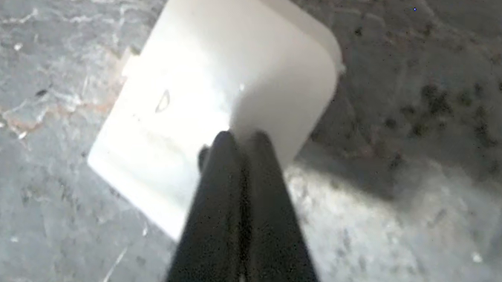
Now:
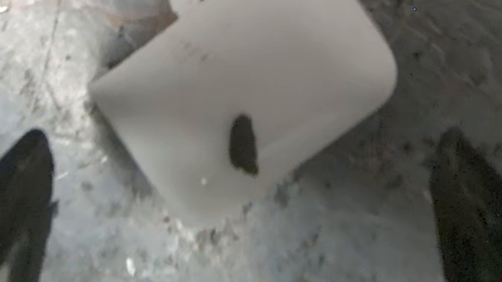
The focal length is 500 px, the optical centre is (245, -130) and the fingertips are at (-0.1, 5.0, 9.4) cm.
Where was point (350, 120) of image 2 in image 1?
[314, 117]
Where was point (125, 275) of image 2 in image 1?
out of view
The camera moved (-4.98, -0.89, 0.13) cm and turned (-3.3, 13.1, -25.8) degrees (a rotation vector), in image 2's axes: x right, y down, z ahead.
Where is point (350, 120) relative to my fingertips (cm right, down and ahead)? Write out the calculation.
Match in image 1: (314, 117)
Lens distortion: small
With the camera's turn undone = (314, 117) rotated by (3.3, -13.1, 25.8) degrees = (95, 67)
Disparity in x = 95 - 350 = -255 px
Pixels from centre = 95 - 245 = -150 px
Depth = (focal length * move right - pixels from centre * move ahead) / disparity = (500 * (-4.98) - (-150) * 0.13) / (-255) = (-2490 - (-19.5)) / (-255) = -2470.5 / (-255) = 9.7 cm
Right of the camera ≈ 2.1 cm
Down from the camera ≈ 4.6 cm
Offset = (right, down, depth) - fingertips = (2.1, 4.6, 9.7) - (-0.1, 5.0, 9.4) = (2.2, -0.4, 0.3) cm
Would closing now pinch that exact spot? maybe
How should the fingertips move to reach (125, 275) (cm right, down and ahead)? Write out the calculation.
Match in image 1: out of view, so can't triangulate
Depth by eye ≈ 11.0 cm
Right of the camera ≈ -2.6 cm
Down from the camera ≈ 8.4 cm
Offset = (right, down, depth) - fingertips = (-2.6, 8.4, 11.0) - (-0.1, 5.0, 9.4) = (-2.5, 3.4, 1.6) cm
Would closing now pinch that exact spot? no
